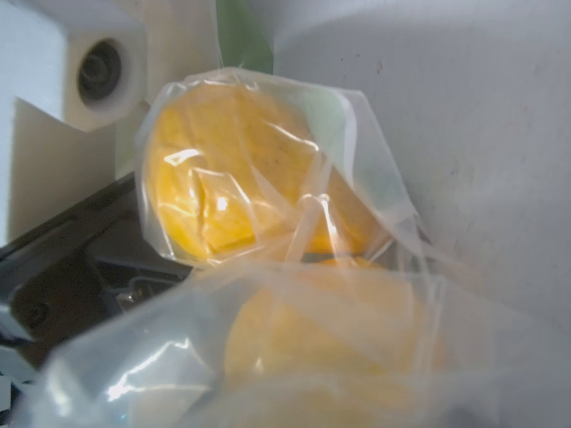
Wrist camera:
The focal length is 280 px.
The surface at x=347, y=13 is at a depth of 4.6 inches.
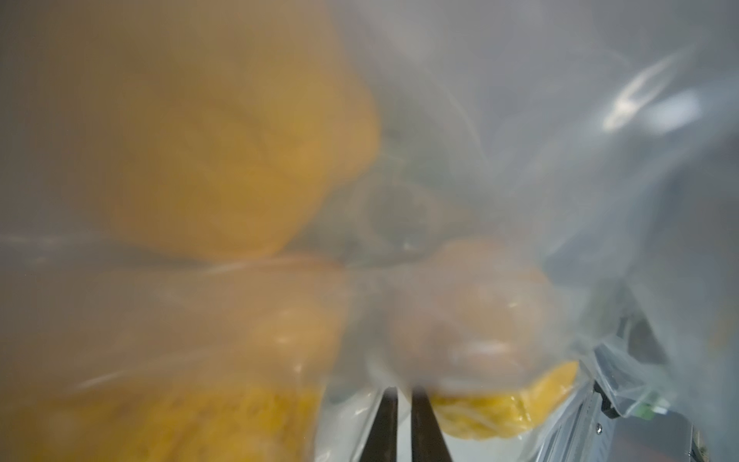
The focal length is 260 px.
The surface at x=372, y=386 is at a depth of 4.4 inches.
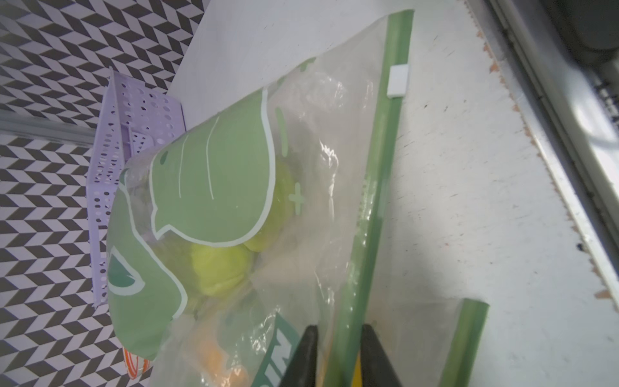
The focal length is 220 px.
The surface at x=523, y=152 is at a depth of 4.0 inches.
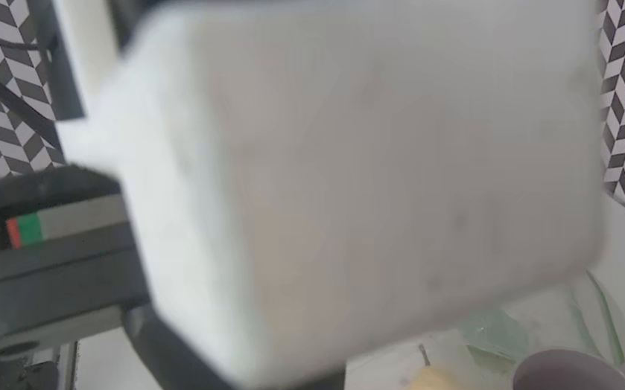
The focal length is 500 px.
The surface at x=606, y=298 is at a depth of 21.7 inches.
